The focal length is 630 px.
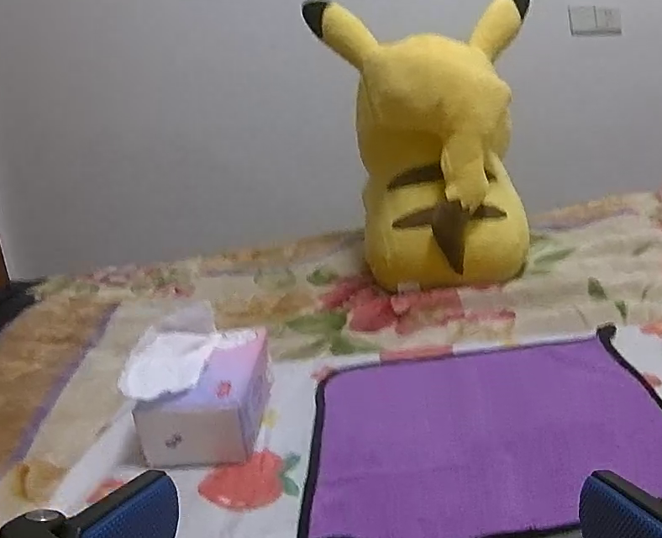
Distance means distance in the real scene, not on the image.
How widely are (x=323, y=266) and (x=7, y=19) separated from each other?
1472 millimetres

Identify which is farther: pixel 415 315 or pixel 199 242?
pixel 199 242

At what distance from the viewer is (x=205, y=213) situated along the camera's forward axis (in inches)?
73.31

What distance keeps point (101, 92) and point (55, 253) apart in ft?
1.764

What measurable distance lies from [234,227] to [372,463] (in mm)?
1490

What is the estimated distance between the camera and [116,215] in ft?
6.131

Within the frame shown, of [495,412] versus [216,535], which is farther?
[495,412]

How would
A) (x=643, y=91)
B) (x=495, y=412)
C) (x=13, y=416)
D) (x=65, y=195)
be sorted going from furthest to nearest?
(x=65, y=195) → (x=643, y=91) → (x=13, y=416) → (x=495, y=412)

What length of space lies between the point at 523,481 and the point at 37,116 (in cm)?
185.5

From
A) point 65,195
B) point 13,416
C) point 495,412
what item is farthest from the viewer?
point 65,195

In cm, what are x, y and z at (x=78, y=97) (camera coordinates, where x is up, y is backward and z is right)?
(53.6, -176.1, -77.6)

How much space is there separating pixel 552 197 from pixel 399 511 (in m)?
1.616

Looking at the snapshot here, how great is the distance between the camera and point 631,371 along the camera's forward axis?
515 mm

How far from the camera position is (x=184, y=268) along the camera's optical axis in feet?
3.545

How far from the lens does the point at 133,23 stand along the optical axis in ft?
5.568

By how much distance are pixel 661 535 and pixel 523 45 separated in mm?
1825

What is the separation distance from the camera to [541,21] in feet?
5.488

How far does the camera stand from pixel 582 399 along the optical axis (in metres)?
0.483

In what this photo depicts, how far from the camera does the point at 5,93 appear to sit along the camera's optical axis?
5.765ft

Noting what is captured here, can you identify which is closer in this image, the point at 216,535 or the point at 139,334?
the point at 216,535

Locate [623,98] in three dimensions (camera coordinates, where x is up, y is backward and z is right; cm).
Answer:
(54.2, -172.1, 88.1)

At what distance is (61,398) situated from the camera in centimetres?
63.9

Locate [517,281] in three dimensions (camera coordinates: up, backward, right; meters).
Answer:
(-0.014, -0.816, 0.249)
